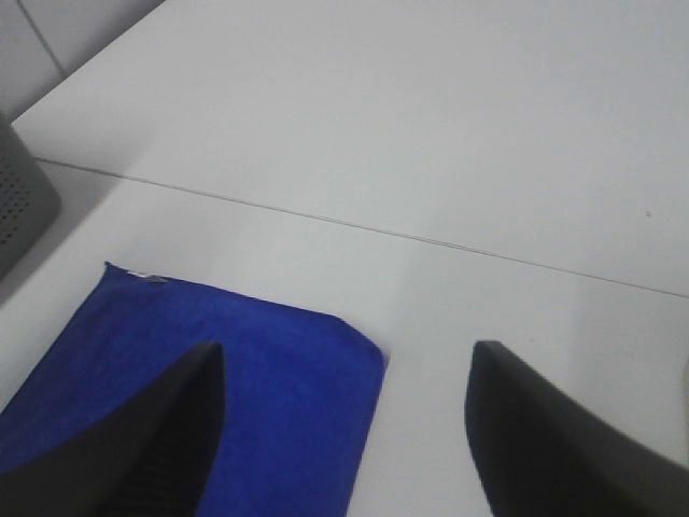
<question>Give me the direct distance from the surface at (206, 190) to the surface at (551, 141).</question>
<answer>15.3 inches</answer>
<question>Give me the direct distance from the surface at (8, 299) to the surface at (510, 218).</question>
<answer>19.9 inches</answer>
<question>Give me the direct distance from the surface at (355, 50) to the surface at (360, 84).</question>
<answer>3.3 inches</answer>
<question>Estimate depth: the surface at (360, 84).</question>
<answer>27.7 inches</answer>
<question>How far does the camera sit from the surface at (551, 141)?</question>
<answer>23.7 inches</answer>
<question>What distance is the surface at (206, 190) from the camera at?</question>
<answer>23.7 inches</answer>
<question>How far back from the surface at (510, 218) is the surface at (355, 50) along the optical axis?</question>
<answer>8.8 inches</answer>
<question>What depth does the camera see the surface at (8, 299) at?</question>
<answer>21.2 inches</answer>
